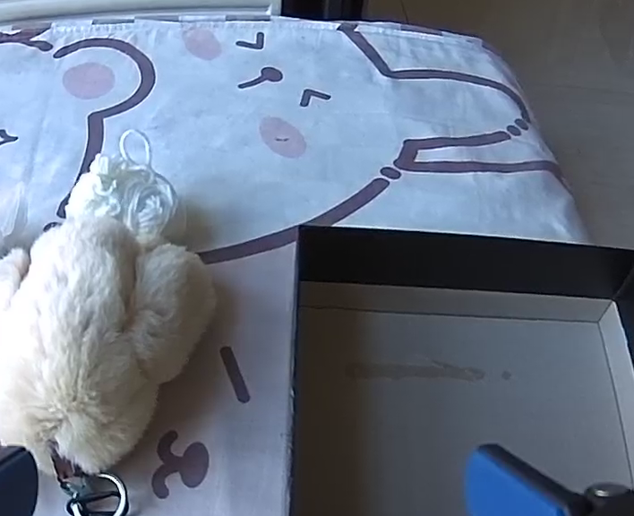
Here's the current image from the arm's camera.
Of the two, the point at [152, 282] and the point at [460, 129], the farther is the point at [460, 129].
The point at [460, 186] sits four hundred sixty-one millimetres from the camera.
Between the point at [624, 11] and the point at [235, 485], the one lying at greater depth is the point at [624, 11].
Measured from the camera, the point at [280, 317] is three hundred eighty-one millimetres away.
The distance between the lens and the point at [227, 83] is five hundred twenty millimetres.
